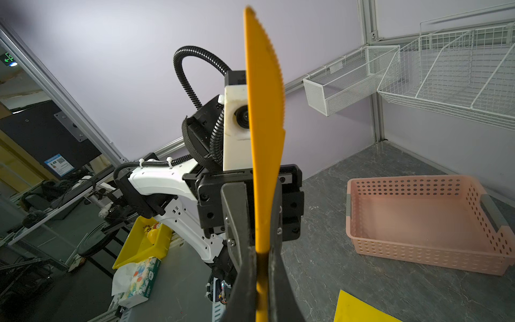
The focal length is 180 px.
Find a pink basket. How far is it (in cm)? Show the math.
Location: (417, 218)
Edge pixels: (425, 263), (438, 175)
Apparent span = √((438 - 425)² + (263 - 175)²) = 89 px
Physical span ≈ 23.0 cm
Depth = focal length · physical span / apparent span = 180 · 23.0 / 89 = 46.5 cm
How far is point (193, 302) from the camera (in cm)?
59.1
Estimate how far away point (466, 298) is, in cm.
36.6
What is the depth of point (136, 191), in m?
0.392
